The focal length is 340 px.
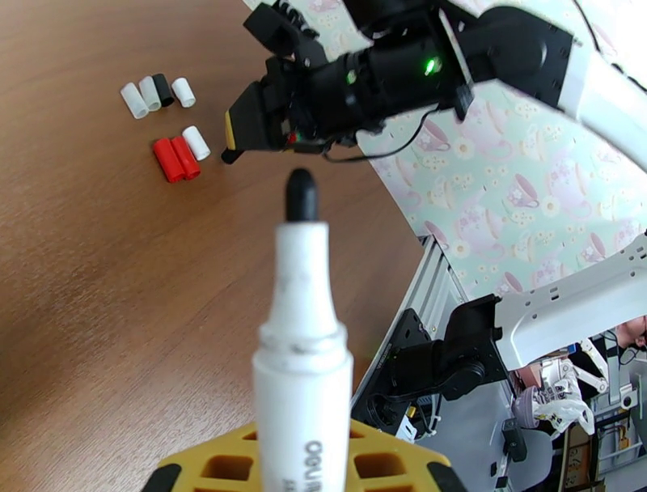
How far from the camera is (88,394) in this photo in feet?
0.556

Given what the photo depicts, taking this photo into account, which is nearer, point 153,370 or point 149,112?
point 153,370

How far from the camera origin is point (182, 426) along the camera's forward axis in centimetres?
20.5

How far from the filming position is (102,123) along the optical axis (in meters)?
0.236

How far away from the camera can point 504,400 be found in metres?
0.629

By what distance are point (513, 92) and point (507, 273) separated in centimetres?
33.6

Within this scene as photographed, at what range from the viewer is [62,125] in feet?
0.683

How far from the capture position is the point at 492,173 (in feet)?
1.660

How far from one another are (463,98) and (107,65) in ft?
1.061

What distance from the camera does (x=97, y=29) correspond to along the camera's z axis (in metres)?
0.251

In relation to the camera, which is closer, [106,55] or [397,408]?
[106,55]

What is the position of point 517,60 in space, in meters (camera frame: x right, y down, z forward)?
(0.121, -0.113, 0.139)

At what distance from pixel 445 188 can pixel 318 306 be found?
1.919 feet

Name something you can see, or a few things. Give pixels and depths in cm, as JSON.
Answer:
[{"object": "white pen", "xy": [304, 357], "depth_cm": 4.3}]

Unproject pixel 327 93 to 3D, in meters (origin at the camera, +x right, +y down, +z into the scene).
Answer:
(0.014, -0.113, 0.216)

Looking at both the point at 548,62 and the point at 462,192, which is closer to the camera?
the point at 548,62

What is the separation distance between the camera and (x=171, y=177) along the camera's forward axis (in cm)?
26.2

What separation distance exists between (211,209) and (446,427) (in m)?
0.438
